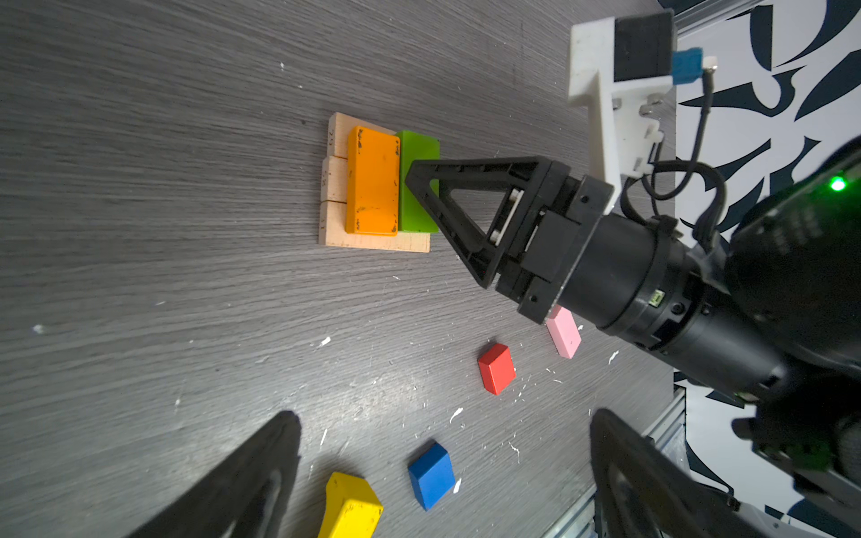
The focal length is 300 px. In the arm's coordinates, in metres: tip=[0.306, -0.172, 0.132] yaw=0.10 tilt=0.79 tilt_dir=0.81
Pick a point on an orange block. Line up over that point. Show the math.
Orange block: pixel (372, 182)
Spot straight below the gripper: (319, 349)
Error right in the image ≈ 0.022 m
Error up in the image ≈ 0.095 m
Image right, in the arm's axes = (cos(yaw), sin(yaw)) = (cos(0.10), sin(0.10)) = (0.995, 0.100)
Image up, in the arm's axes = (-sin(yaw), cos(yaw)) = (-0.100, 0.995)
Move = error right × image right + error up × image up = 0.022 × (0.995, 0.100) + 0.095 × (-0.100, 0.995) = (0.012, 0.097) m
New position = tip + move = (0.306, -0.172) + (0.012, 0.097) = (0.318, -0.075) m
Length of the move = √(0.012² + 0.097²) = 0.098 m
Lined up already (within 0.02 m)? 0.098 ≥ 0.02, so no
